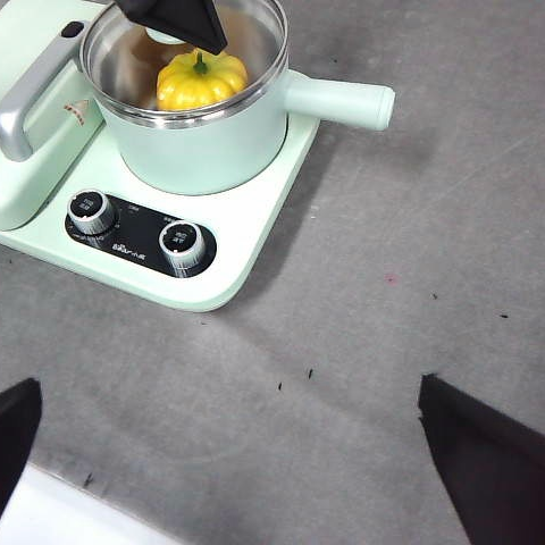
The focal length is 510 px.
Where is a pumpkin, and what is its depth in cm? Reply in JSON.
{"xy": [200, 81], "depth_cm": 42.0}
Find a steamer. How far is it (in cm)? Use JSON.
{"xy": [198, 152], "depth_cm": 38.5}
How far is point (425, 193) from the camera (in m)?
0.47
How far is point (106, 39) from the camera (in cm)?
41.6
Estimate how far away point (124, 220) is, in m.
0.42
